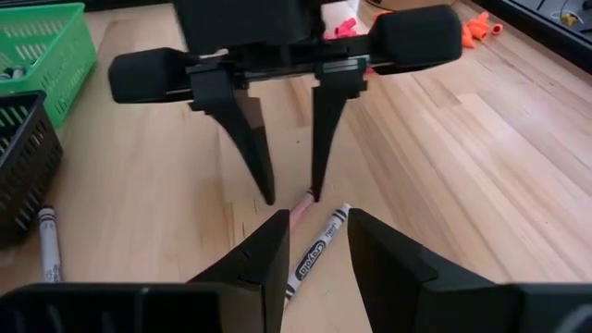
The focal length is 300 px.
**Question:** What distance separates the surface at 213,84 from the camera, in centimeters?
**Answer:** Somewhere near 16.6 centimeters.

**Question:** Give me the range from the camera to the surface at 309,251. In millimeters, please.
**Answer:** Approximately 187 millimeters.

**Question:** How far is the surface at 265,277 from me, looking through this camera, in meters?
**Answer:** Somewhere near 0.060 meters.

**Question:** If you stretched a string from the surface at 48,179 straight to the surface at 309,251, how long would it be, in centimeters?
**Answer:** 20.3 centimeters or so.

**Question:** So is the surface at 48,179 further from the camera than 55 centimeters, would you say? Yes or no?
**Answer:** No.

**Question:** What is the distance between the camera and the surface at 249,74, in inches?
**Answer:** Around 7.0 inches.

